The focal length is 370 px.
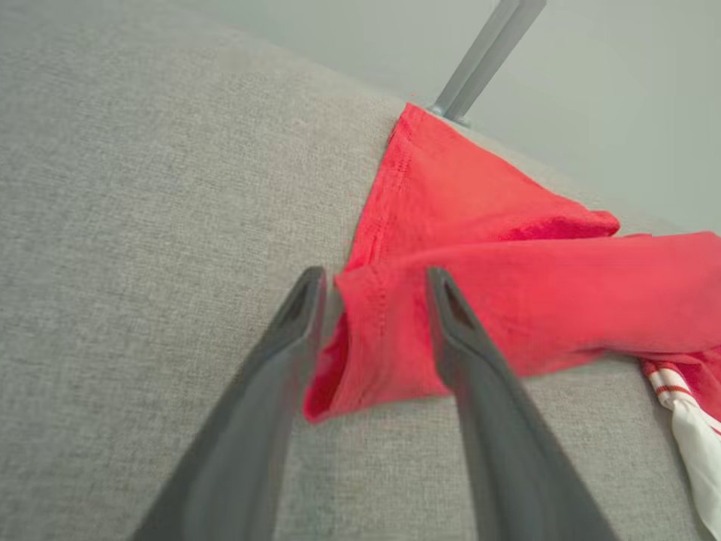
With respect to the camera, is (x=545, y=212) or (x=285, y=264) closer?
(x=285, y=264)

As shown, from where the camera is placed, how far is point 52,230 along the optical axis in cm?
13.2

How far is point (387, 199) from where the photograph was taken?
0.22m

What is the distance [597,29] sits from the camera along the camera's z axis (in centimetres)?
54.6

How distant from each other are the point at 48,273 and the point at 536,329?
8.18 inches

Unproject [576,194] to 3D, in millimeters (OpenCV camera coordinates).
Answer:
(212, -74, 352)

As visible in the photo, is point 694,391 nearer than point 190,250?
No

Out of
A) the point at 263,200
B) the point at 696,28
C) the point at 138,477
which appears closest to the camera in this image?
the point at 138,477

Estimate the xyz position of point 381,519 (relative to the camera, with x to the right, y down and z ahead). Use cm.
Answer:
(0.7, 8.8, 13.0)

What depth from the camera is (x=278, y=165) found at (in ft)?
0.65

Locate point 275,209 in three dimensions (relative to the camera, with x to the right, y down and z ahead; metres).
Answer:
(-0.042, -0.030, 0.181)

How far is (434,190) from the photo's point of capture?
23.7 cm

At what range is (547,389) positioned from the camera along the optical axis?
19.4cm

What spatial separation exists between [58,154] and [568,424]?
0.884ft

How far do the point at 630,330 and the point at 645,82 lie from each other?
63.9cm

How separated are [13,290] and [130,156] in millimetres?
75

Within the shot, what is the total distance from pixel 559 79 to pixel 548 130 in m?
0.10

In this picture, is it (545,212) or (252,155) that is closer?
(252,155)

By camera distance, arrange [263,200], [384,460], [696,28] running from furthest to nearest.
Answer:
1. [696,28]
2. [263,200]
3. [384,460]

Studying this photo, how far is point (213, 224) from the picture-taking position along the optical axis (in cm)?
16.2

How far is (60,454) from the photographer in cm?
10.3

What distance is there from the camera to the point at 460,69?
60.2 cm

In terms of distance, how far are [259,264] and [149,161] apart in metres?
0.07
